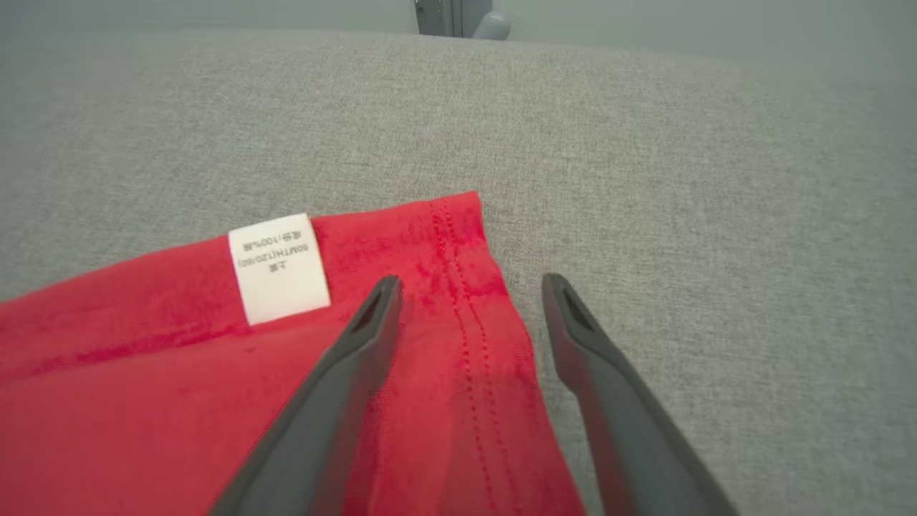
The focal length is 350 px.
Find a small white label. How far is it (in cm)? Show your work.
Position in the image: (272, 246)
Endpoints: (267, 221), (290, 315)
Size in pixels = sqrt((290 - 267)**2 + (315 - 221)**2) = 97 px
Real size ~ 3.5 cm
Distance from the camera = focal length * real size / size in pixels = 350 * 3.5 / 97 = 12.6 cm
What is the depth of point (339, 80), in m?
0.197
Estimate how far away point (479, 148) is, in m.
0.171
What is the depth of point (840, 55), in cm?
43.0
